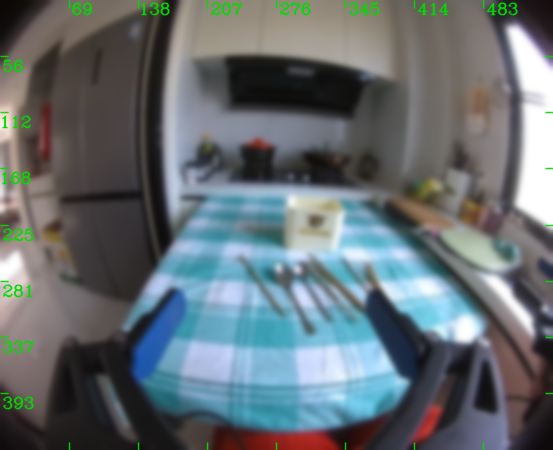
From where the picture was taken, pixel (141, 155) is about 840 mm away.
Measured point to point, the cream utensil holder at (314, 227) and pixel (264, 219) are 267 mm apart.
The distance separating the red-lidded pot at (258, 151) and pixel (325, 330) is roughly 1047 mm.
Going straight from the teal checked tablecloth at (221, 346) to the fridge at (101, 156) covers 1142 mm.
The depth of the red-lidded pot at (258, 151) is 1168 mm.
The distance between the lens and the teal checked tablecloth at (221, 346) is 311 mm.
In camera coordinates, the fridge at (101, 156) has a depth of 810 mm.
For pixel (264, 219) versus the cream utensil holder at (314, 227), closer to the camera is the cream utensil holder at (314, 227).
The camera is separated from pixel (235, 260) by 551 mm.
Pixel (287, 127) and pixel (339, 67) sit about 602 mm from each other.
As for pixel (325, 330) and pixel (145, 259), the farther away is pixel (145, 259).
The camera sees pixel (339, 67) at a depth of 944 mm.
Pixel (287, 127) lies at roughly 1434 mm from the camera.
